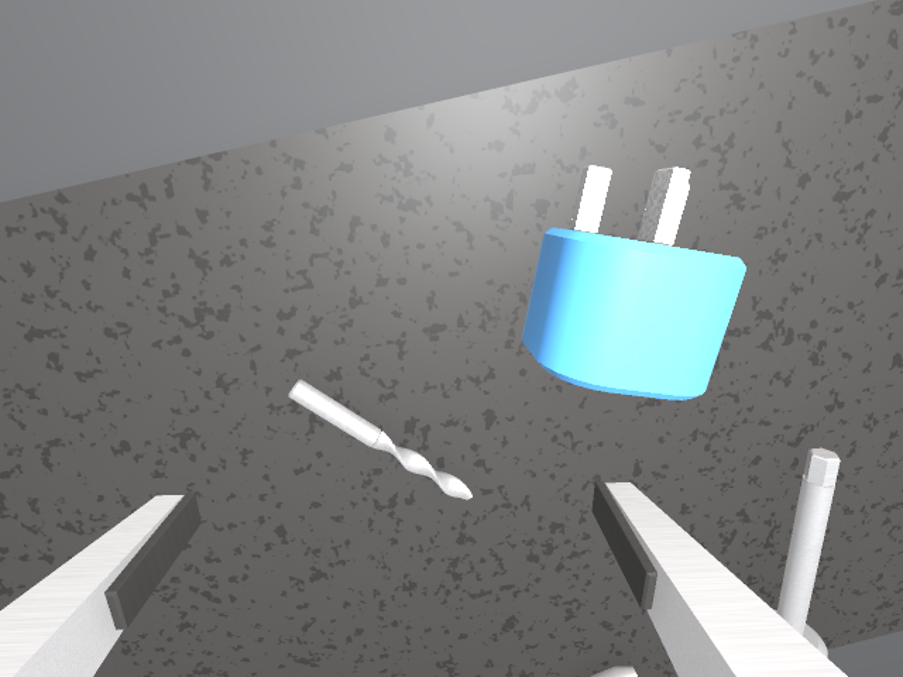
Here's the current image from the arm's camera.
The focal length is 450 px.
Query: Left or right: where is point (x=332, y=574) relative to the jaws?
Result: left
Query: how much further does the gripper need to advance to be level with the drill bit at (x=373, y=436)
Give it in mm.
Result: 27
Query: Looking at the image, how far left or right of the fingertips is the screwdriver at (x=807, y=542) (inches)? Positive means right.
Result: +5
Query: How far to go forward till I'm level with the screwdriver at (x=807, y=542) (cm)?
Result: 2
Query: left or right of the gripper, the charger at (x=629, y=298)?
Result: right
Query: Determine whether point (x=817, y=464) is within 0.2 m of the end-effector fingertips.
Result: yes
